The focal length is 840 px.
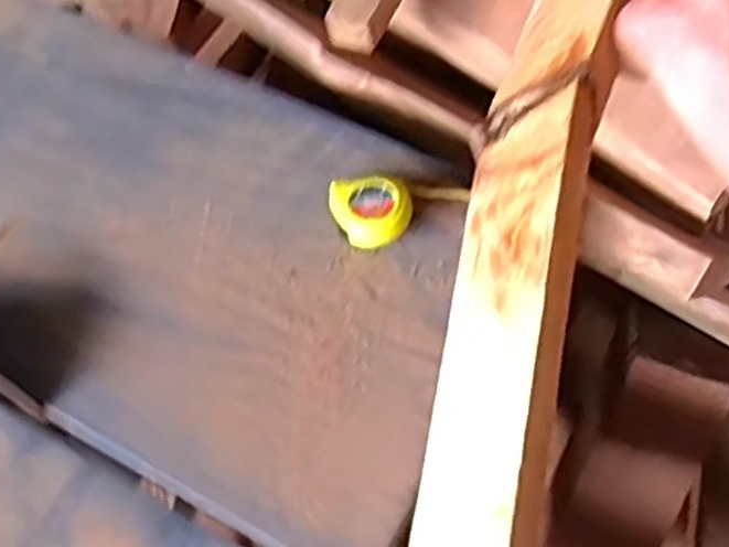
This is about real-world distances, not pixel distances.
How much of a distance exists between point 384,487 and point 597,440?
0.362m

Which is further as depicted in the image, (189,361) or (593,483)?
(593,483)

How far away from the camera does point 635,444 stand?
3.036 ft

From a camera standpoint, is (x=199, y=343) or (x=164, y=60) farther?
(x=164, y=60)

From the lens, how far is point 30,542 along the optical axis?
0.642 m

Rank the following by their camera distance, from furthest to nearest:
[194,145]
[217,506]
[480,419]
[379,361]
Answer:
1. [194,145]
2. [379,361]
3. [217,506]
4. [480,419]

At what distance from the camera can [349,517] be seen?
2.144ft

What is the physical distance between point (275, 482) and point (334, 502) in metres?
0.051

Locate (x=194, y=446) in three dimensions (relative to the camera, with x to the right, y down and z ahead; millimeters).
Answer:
(-139, 141, 689)

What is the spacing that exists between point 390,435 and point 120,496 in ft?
0.720

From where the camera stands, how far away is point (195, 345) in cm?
74.0

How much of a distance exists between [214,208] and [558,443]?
0.572 metres

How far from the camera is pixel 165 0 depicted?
1522 millimetres

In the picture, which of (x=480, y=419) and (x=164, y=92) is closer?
(x=480, y=419)

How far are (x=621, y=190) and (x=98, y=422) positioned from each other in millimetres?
588

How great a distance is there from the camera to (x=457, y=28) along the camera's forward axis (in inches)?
38.54

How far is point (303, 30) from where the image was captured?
0.973 metres

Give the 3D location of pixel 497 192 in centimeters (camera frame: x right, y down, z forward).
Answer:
(6.3, -3.8, 39.3)

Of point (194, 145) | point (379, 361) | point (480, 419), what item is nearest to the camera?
point (480, 419)

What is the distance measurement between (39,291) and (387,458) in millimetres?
343

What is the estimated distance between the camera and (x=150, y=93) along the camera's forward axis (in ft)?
2.986

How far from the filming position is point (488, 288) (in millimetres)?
384

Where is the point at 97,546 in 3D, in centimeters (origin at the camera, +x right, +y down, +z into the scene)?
(-20.3, 20.7, 64.2)
